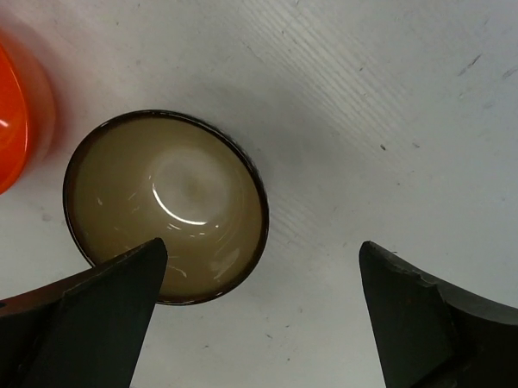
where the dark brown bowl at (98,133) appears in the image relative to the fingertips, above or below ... above
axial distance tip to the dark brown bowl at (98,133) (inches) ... 2
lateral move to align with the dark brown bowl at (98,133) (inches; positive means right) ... -3
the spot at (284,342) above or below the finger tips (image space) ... below
